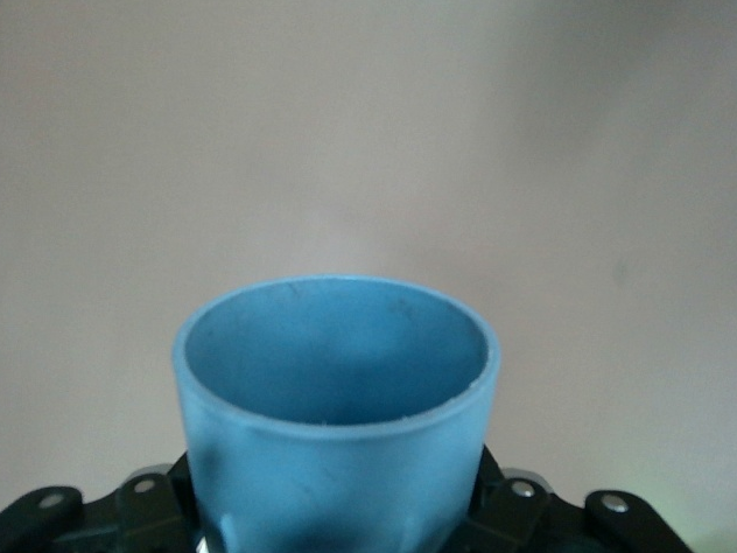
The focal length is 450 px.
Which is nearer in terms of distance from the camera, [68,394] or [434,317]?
[434,317]

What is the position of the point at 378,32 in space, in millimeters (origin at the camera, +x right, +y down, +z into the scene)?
(9, -209, 387)

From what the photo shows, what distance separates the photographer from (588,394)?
48.4 cm

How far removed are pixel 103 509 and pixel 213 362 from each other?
0.04 m

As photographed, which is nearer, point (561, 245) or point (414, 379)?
point (414, 379)

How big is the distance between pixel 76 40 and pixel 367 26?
283 millimetres

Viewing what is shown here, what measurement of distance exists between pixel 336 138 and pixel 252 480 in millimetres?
374

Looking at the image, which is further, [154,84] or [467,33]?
[154,84]

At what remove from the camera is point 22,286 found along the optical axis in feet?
1.83

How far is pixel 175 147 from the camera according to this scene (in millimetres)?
457

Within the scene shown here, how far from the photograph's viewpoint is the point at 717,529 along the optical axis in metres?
0.52

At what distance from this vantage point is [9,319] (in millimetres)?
582

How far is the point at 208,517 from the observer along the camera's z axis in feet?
0.36

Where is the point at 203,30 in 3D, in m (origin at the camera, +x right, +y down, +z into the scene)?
(-0.150, -0.223, 0.410)

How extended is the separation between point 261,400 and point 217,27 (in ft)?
1.24

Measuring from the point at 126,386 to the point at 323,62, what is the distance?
0.48 metres

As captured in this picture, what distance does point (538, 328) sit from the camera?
46.4 centimetres

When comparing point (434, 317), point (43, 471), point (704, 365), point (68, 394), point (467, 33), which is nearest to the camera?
point (434, 317)

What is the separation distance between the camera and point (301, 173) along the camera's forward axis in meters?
0.45

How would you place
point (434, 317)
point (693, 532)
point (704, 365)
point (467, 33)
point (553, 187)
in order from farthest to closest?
1. point (693, 532)
2. point (704, 365)
3. point (553, 187)
4. point (467, 33)
5. point (434, 317)

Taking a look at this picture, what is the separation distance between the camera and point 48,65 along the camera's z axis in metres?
0.45

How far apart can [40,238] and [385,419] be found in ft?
1.75

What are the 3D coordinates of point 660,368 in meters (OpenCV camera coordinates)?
(0.301, 0.094, 0.459)
